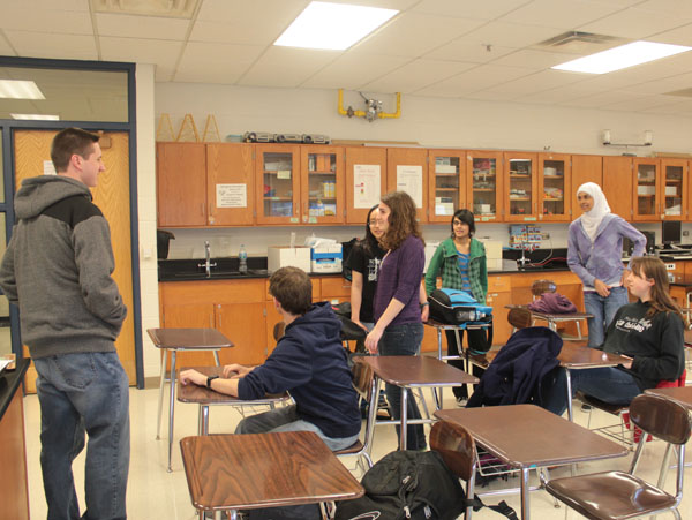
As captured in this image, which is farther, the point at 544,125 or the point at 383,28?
the point at 544,125

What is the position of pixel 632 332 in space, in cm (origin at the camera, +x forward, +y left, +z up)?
(339, -159, -40)

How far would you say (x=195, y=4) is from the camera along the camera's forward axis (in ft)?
11.9

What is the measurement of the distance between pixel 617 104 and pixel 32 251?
6.57 m

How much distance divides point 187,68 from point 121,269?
176 centimetres

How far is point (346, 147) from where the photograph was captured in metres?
5.88

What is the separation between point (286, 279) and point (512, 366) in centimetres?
129

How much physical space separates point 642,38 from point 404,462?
387cm

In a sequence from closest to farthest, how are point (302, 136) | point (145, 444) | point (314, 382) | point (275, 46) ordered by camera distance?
point (314, 382)
point (145, 444)
point (275, 46)
point (302, 136)

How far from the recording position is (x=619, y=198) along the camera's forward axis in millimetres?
6945

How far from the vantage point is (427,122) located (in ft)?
21.3

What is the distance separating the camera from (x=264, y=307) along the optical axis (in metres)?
5.49

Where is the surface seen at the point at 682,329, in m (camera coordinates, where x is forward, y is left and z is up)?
(3.22, -1.77, -0.36)

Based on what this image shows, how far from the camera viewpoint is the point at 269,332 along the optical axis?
5.49m

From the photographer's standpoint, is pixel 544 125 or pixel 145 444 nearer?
pixel 145 444

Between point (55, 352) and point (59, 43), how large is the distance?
305 centimetres

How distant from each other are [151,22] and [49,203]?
2.23 m

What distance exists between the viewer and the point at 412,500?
1826mm

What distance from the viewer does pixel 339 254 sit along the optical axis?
566cm

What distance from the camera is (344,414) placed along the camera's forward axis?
2404 mm

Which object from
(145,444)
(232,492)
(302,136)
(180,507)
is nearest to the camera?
(232,492)

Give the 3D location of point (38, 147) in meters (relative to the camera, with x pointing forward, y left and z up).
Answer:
(4.75, 2.38, 0.88)

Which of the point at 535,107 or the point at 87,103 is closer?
the point at 87,103
